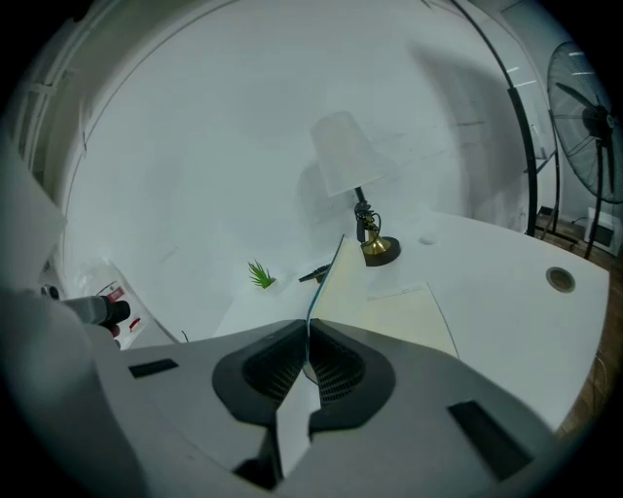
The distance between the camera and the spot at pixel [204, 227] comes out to 460 mm.
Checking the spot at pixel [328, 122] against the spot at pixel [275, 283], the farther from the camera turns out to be the spot at pixel [275, 283].
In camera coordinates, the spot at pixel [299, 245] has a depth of 505 mm.
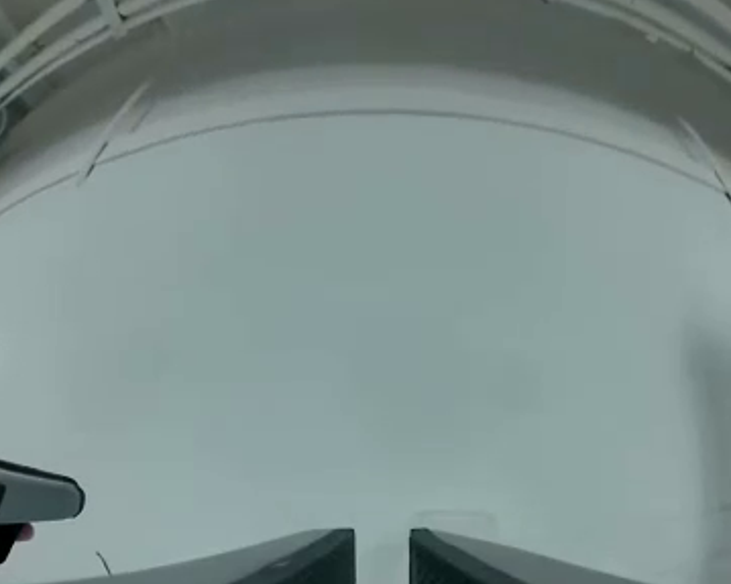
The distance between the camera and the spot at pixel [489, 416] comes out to 470 mm.
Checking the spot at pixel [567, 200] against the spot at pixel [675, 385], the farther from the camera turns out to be the spot at pixel [567, 200].
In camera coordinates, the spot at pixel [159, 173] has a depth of 920 mm.
